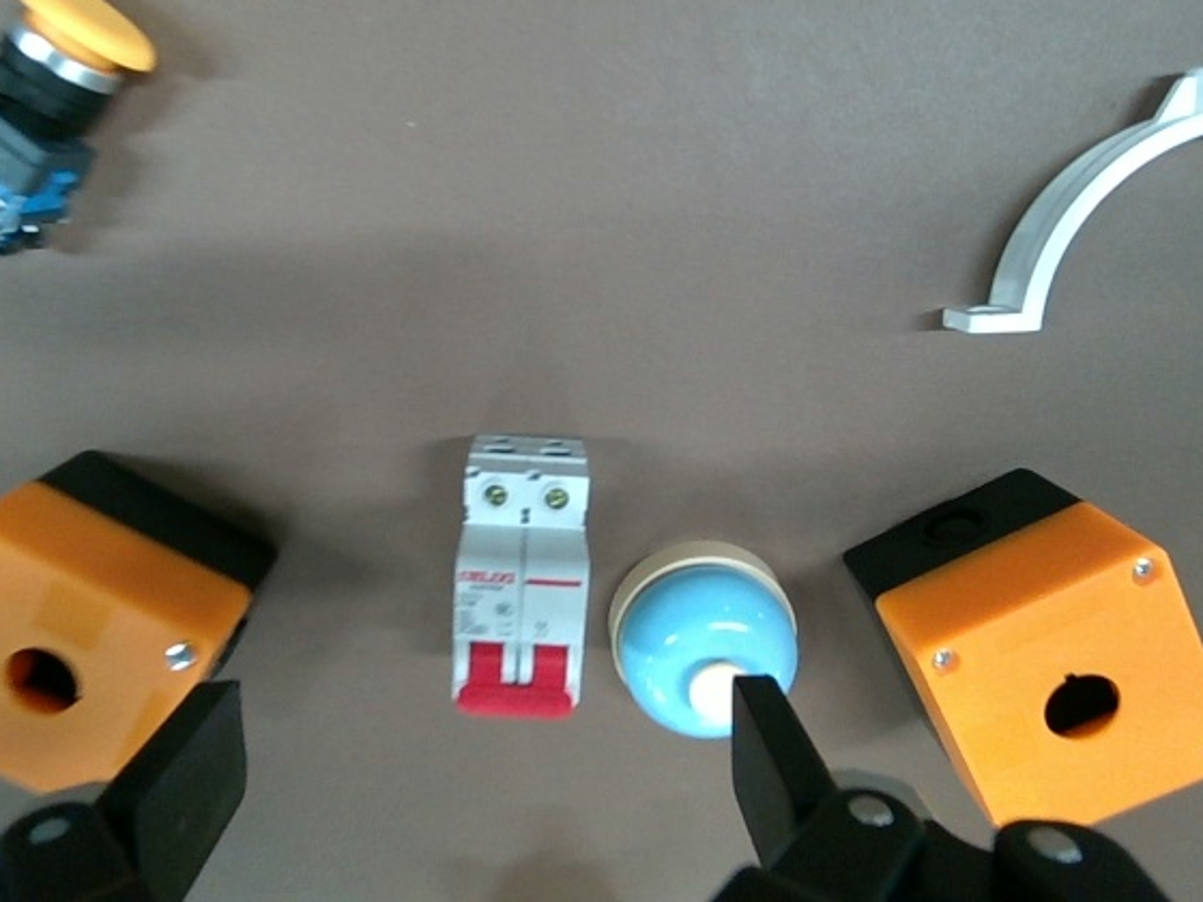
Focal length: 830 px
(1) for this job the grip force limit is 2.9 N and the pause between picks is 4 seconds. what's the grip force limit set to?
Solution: the grip force limit is 2.9 N.
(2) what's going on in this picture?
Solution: a black gripper is over a grey-brown surface with two orange and black boxes, a white circuit breaker with a red switch, a shiny blue dome-shaped object, a curved light grey piece and a yellow-topped push button.
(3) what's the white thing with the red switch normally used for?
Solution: cutting off power during an electrical fault
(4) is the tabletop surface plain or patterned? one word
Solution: plain
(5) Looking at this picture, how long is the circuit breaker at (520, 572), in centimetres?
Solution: 8.2
